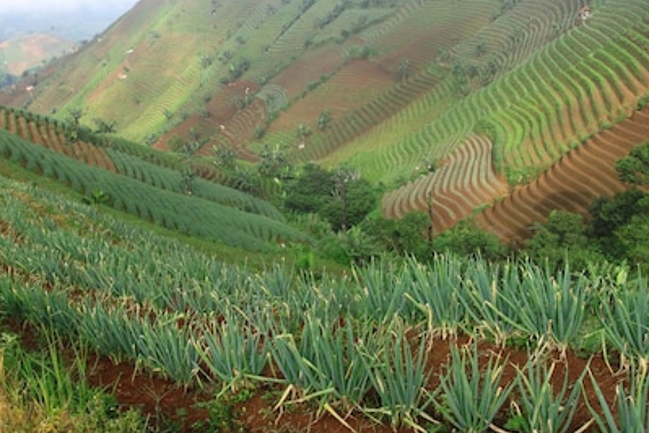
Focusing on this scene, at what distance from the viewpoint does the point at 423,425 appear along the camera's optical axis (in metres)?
3.02

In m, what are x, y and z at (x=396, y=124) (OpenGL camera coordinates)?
(9.60, 12.55, -76.58)

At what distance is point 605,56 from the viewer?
53777 mm

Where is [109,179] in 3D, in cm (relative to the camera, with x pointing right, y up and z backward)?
(-1077, 183, -2694)

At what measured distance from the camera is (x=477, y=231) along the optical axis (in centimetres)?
3096

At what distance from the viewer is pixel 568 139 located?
45.0 metres

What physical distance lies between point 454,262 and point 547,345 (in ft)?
3.46

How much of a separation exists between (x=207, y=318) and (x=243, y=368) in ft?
3.06

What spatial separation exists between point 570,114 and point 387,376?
50.5 meters

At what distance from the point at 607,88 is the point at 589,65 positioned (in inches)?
275

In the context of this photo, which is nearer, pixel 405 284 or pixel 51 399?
pixel 51 399

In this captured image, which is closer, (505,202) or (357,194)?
(505,202)

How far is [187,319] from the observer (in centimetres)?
430

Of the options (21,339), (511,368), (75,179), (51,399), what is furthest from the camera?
(75,179)

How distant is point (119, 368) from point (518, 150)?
47.1 m

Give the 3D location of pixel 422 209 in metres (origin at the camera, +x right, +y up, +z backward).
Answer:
(7.34, 0.56, -43.03)

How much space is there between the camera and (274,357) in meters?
3.41

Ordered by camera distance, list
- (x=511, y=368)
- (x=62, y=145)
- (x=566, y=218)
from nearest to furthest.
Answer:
(x=511, y=368), (x=566, y=218), (x=62, y=145)

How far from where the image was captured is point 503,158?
153ft

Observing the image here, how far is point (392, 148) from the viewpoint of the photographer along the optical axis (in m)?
68.2

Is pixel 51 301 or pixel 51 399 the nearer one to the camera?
pixel 51 399

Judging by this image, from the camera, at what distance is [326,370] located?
3197mm

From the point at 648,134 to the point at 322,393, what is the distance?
43.3 meters
